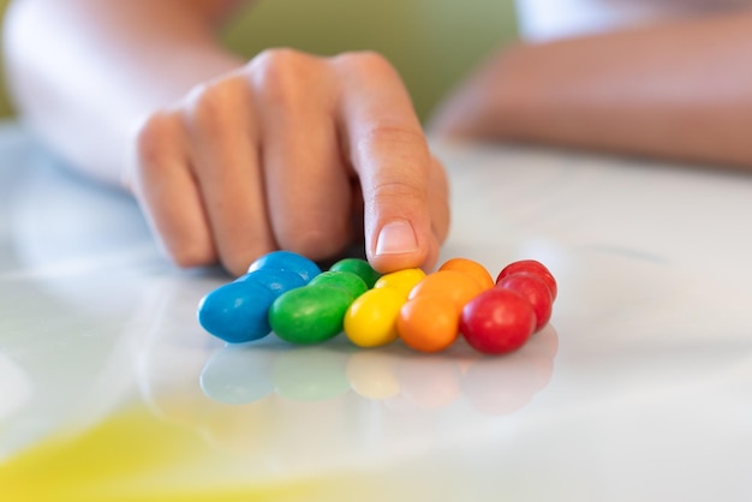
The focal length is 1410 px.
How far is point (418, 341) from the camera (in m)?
0.31
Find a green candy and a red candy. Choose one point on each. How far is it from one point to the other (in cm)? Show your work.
Green candy: at (310, 314), depth ≈ 31.4 cm
Red candy: at (497, 321), depth ≈ 30.5 cm
Difference across the image ≈ 4.1 cm
Depth difference = 31.4 - 30.5 = 0.9 cm
Straight-line distance = √(difference across the image² + depth difference²) = √(4.1² + 0.9²) = 4.2 cm
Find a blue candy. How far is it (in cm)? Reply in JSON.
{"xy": [237, 311], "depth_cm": 31.8}
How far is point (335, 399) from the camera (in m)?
0.29
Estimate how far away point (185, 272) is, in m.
0.39
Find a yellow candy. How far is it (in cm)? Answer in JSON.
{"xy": [374, 317], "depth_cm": 31.3}
